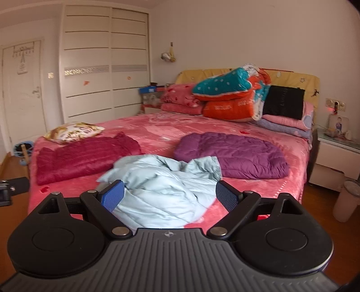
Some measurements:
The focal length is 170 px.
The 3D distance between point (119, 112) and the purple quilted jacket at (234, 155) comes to 2.38 metres.
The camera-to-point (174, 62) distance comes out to 2.38 metres.
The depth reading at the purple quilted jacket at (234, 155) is 0.64 metres.
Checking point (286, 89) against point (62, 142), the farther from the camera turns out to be point (286, 89).
